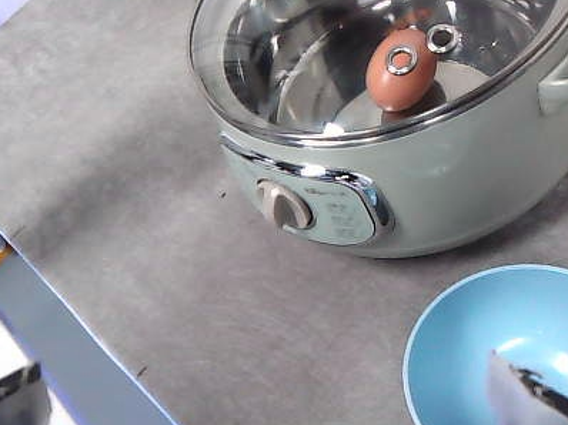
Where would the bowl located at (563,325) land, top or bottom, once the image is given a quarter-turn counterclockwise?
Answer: top
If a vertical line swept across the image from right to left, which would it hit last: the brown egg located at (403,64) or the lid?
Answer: the lid
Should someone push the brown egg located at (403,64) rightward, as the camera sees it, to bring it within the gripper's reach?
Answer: no
